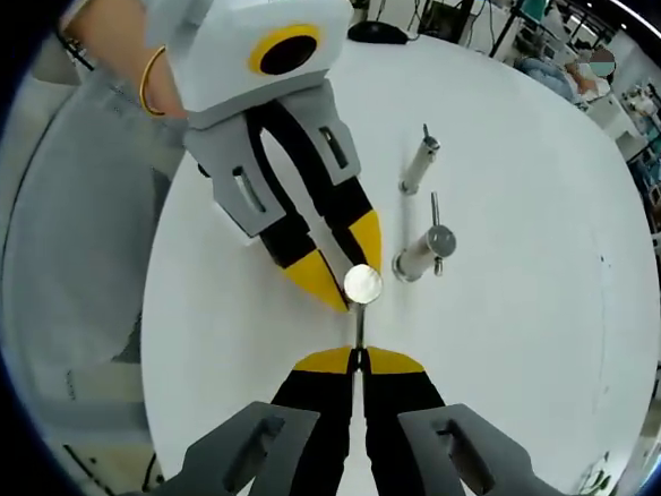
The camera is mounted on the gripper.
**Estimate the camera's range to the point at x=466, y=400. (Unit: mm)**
Around 149 millimetres.

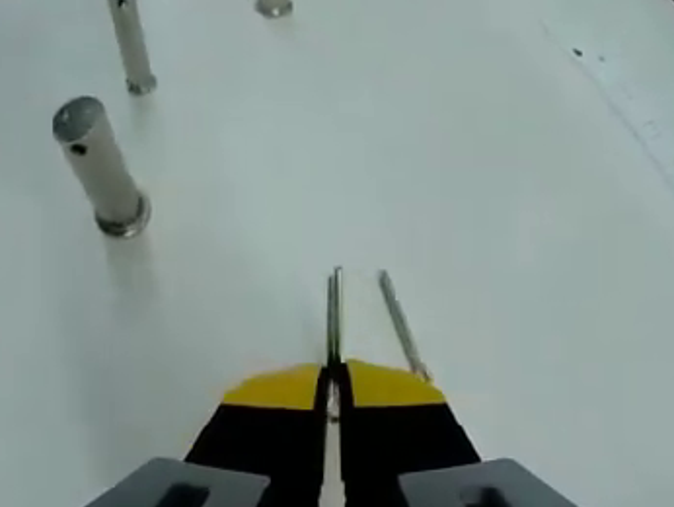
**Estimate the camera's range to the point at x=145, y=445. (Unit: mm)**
Around 134 millimetres.

